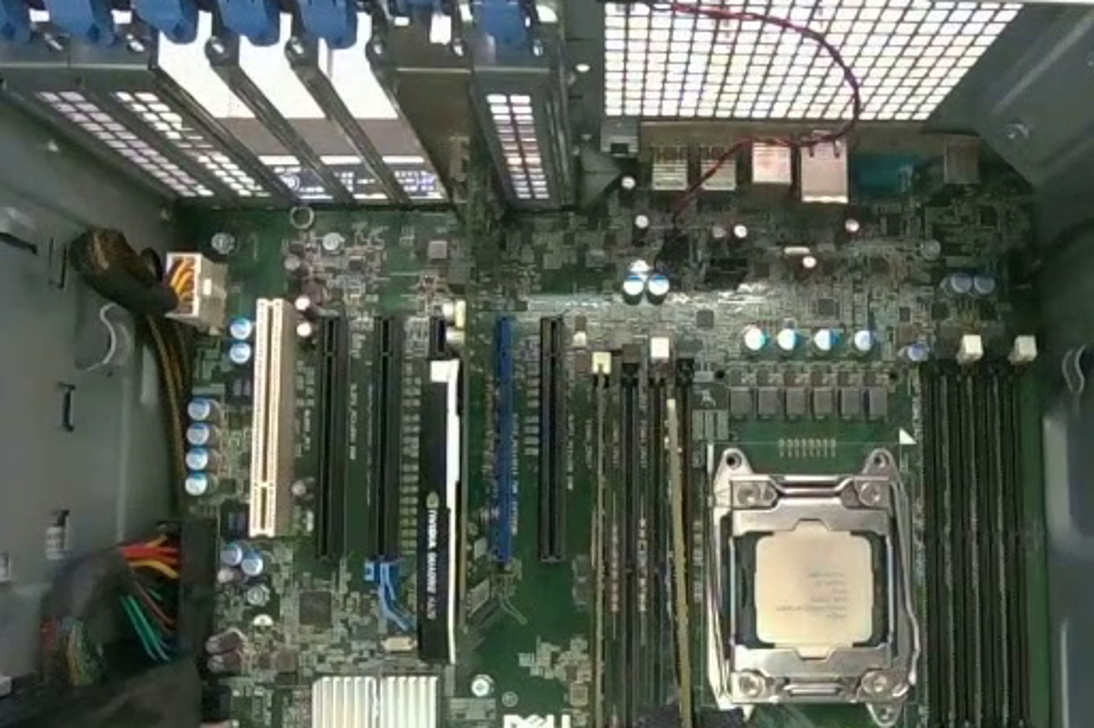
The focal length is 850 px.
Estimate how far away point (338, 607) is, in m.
0.309
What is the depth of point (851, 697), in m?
0.308
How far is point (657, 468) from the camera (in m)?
0.313
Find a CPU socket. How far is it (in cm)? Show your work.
Position in the image: (813, 624)
Edges: (813, 477), (813, 701)
Apparent span = 701 − 477 = 224 px
Real span ≈ 8.2 cm
Distance = focal length × real span ÷ apparent span = 850 × 8.2 ÷ 224 = 31.1 cm
